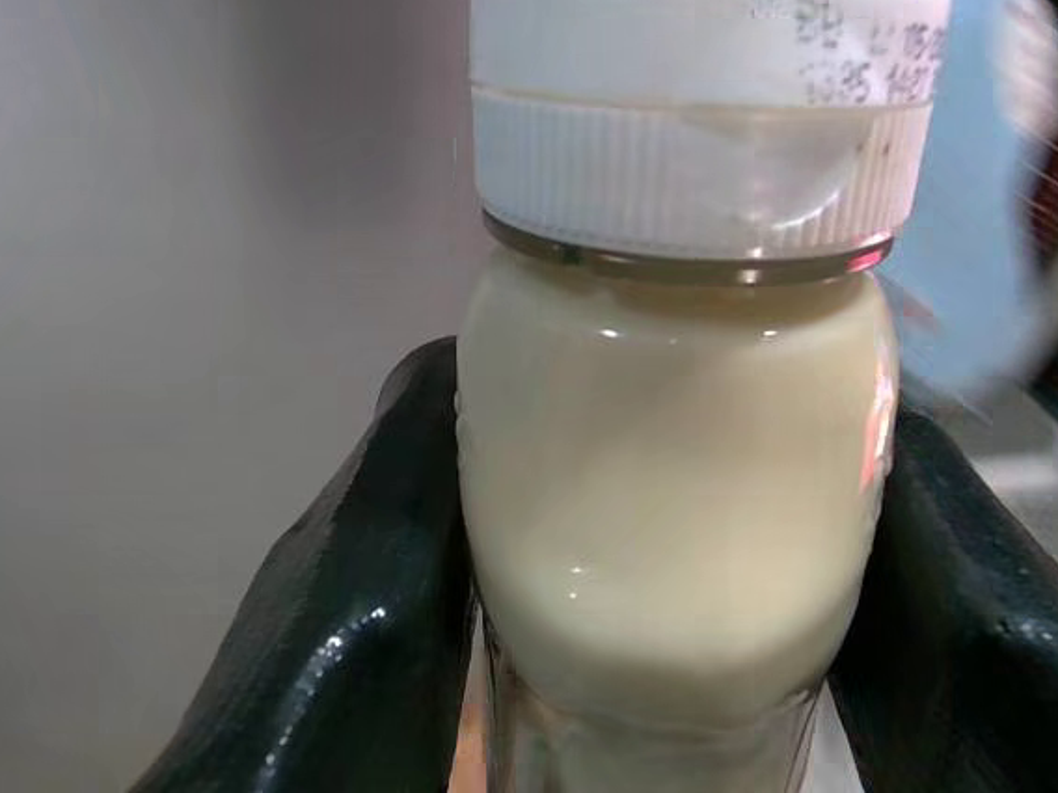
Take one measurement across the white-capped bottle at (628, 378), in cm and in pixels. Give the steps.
Physical span ~ 3.9 cm
Edge pixels: (459, 371), (897, 390)
Apparent span = sqrt((897 - 459)**2 + (390 - 371)**2) = 438 px
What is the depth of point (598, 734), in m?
0.064
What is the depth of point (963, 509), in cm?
6.3
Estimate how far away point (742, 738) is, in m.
0.064
